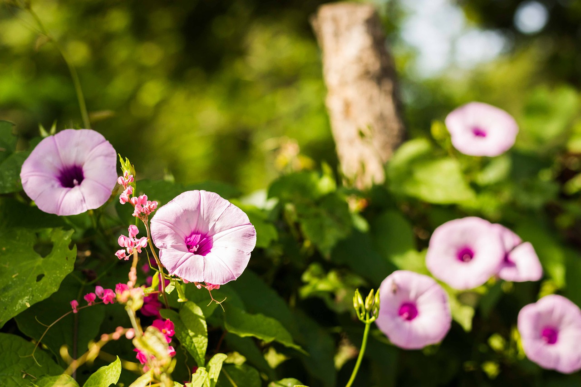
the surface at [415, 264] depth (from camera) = 52 cm
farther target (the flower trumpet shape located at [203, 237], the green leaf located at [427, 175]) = the green leaf
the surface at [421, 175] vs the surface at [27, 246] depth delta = 20 cm
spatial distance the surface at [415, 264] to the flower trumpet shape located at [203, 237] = 25 cm
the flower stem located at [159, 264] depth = 32 cm
